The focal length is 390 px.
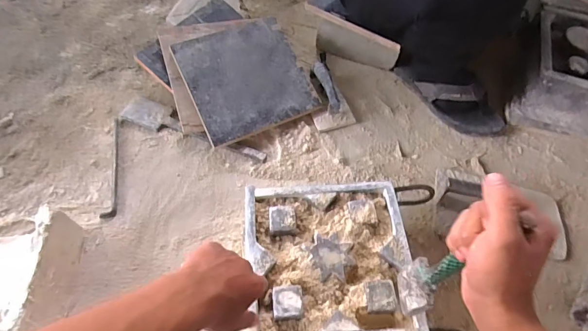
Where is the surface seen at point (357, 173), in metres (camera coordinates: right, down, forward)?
(0.126, 0.015, 0.772)

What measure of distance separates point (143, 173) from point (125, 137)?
0.103 metres

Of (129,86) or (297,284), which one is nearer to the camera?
(297,284)

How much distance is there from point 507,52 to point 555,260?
1.688 ft

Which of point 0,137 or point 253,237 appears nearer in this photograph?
point 253,237

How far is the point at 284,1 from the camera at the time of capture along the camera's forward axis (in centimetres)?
109.9

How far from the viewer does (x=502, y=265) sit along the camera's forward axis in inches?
11.64

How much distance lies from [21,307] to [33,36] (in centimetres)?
75.6

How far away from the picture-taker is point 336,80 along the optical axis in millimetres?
918

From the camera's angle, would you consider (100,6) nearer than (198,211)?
No

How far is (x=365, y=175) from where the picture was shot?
0.770 m

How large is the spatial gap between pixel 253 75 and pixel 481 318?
25.34 inches

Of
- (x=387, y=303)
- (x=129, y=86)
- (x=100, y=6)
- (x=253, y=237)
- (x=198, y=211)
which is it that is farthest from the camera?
(x=100, y=6)

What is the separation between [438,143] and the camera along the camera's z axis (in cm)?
81.4

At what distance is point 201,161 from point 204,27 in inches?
12.20

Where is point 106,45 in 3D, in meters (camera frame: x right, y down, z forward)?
(-0.468, -0.299, 0.973)

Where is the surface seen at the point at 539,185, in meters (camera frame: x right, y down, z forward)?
(0.478, 0.038, 0.762)

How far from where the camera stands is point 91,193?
0.748 meters

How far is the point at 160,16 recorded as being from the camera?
105.2 centimetres

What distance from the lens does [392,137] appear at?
0.825 m

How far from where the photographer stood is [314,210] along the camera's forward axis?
590mm

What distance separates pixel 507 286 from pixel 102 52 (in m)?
0.983

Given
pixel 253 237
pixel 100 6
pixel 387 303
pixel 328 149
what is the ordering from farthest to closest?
pixel 100 6, pixel 328 149, pixel 253 237, pixel 387 303
